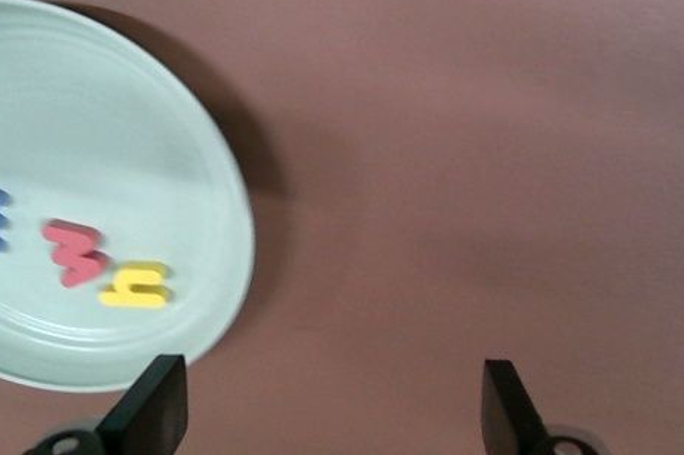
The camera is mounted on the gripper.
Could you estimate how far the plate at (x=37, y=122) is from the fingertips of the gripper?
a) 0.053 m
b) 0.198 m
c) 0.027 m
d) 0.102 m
b) 0.198 m
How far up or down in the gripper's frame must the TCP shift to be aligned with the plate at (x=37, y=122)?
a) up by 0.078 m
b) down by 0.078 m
a) up by 0.078 m
